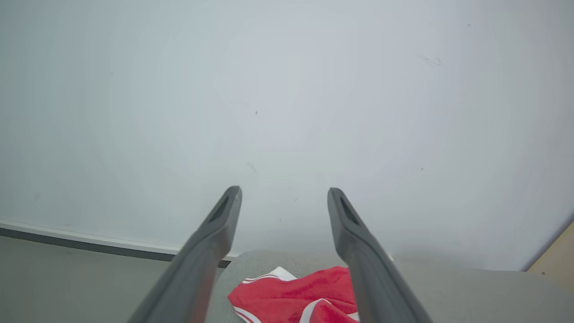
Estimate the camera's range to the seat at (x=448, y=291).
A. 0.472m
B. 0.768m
A. 0.472m
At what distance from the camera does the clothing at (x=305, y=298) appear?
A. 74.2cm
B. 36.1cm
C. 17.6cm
B. 36.1cm
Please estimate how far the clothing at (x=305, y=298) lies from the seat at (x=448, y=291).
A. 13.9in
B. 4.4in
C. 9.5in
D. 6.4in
A. 13.9in
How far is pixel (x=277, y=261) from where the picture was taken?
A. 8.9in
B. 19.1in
B. 19.1in
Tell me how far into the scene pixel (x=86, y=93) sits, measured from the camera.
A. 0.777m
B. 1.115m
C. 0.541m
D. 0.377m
C. 0.541m
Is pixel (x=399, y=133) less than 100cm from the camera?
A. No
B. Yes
B. Yes
